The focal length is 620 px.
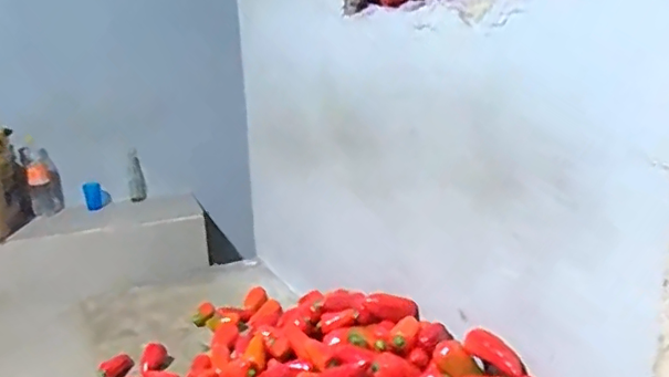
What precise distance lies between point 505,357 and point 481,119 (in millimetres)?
272

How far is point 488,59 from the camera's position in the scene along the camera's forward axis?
71.8 centimetres

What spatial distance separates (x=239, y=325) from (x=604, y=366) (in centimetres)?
66.6

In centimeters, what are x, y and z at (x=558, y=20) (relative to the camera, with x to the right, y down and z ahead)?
(20.7, -15.6, 62.8)

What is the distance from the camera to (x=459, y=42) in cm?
75.3

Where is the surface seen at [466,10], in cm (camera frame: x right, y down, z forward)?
(14.4, -19.9, 74.2)

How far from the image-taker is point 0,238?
211.2 cm

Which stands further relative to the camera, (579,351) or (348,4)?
(348,4)

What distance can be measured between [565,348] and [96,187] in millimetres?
2255

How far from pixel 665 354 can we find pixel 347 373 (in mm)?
362

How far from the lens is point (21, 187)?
7.307 feet

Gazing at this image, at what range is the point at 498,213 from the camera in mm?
741

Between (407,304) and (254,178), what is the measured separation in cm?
68.4

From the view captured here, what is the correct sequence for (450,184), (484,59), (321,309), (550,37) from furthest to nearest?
(321,309), (450,184), (484,59), (550,37)

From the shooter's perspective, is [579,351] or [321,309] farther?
[321,309]

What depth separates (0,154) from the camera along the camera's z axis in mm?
2085

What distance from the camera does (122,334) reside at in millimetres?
1147

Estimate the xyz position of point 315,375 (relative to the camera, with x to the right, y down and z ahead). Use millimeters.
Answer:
(-26, 247, 810)

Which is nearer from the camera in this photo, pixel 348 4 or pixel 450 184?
pixel 450 184

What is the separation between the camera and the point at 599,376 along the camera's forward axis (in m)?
0.640

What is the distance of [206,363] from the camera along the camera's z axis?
989mm

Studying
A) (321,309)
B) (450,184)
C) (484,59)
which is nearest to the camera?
(484,59)

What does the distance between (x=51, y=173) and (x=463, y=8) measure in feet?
6.763
